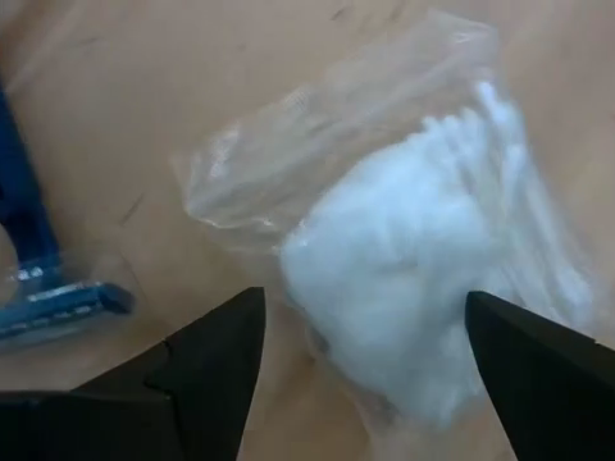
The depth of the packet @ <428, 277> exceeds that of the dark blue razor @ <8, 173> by 2.4 centimetres.
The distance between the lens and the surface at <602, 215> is 14.1 centimetres.
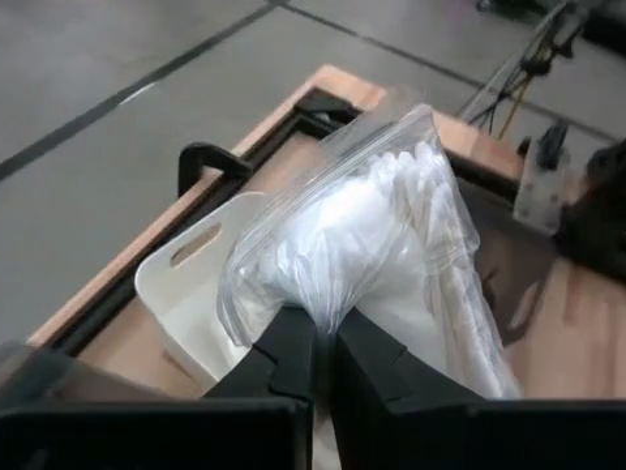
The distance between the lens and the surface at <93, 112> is 168.1 centimetres.
